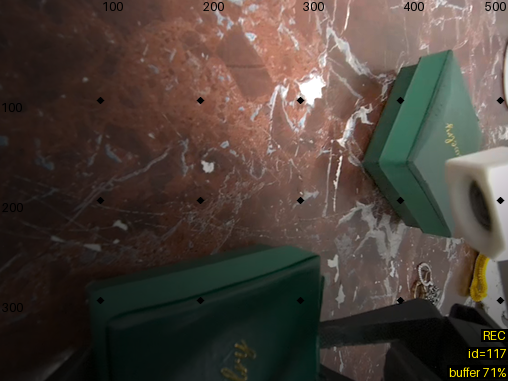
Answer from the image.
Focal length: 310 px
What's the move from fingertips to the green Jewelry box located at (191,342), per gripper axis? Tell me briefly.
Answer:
Estimate: 1.7 centimetres left, 0.7 centimetres up and 0.1 centimetres forward.
